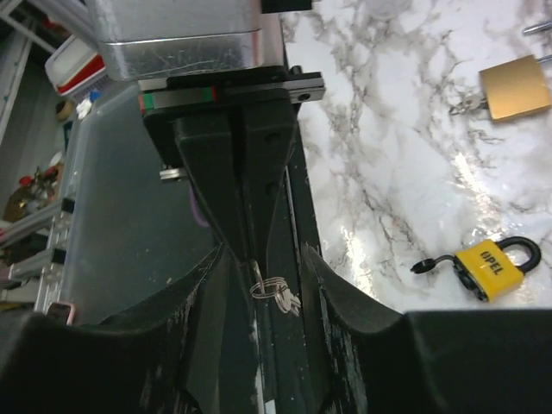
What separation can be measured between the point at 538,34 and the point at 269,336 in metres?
0.451

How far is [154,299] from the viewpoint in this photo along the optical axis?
0.088m

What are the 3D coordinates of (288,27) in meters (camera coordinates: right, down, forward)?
(0.018, -0.314, 0.582)

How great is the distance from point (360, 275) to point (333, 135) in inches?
7.53

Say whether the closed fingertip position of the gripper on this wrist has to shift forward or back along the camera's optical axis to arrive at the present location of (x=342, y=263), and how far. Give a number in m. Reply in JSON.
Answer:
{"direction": "forward", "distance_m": 0.238}

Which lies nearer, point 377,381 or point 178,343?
point 377,381

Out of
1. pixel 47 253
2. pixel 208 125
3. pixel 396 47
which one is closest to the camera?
pixel 208 125

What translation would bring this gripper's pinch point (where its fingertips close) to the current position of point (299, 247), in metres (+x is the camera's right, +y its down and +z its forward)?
(0.033, 0.028, 0.276)

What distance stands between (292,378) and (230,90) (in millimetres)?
332

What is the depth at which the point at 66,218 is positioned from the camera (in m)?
0.724

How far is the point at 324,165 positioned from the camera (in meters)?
0.446

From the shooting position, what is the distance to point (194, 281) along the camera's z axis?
101mm

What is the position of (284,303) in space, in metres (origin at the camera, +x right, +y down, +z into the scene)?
(0.003, 0.052, 0.186)

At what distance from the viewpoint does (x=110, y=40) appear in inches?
3.11

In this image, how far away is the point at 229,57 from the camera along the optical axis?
88mm

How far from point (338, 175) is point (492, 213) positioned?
175 millimetres

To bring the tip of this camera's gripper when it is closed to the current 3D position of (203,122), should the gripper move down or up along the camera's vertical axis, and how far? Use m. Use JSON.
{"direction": "up", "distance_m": 0.053}

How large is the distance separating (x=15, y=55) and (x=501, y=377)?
287.2cm

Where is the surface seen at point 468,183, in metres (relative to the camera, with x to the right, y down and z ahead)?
(0.197, -0.026, 0.348)

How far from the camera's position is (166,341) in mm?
64

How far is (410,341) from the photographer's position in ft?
0.115

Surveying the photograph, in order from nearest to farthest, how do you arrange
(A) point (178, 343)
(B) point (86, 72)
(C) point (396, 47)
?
1. (A) point (178, 343)
2. (C) point (396, 47)
3. (B) point (86, 72)

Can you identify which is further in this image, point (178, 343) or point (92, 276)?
point (92, 276)

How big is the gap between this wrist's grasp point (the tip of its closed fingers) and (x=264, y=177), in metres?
0.037

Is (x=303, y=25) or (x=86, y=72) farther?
(x=86, y=72)

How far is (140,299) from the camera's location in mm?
532
